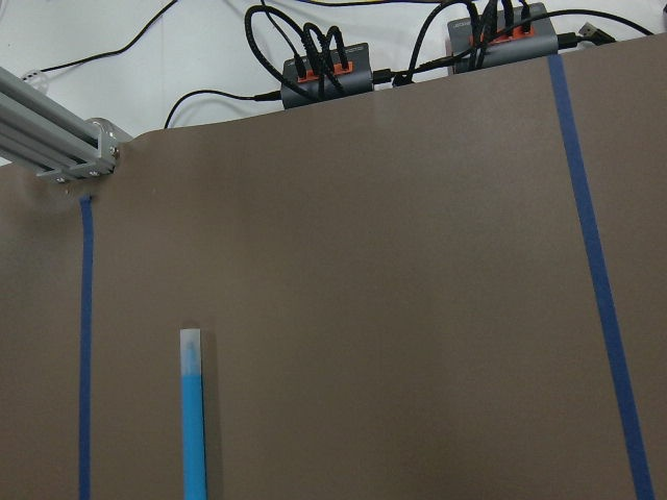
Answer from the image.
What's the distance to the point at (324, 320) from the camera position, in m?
0.364 meters
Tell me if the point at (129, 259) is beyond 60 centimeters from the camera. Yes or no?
no
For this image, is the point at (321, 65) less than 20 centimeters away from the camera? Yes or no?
no
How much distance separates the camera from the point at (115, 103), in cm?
58.5 centimeters
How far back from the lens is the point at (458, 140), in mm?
371 millimeters
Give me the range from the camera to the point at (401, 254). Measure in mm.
362 millimeters
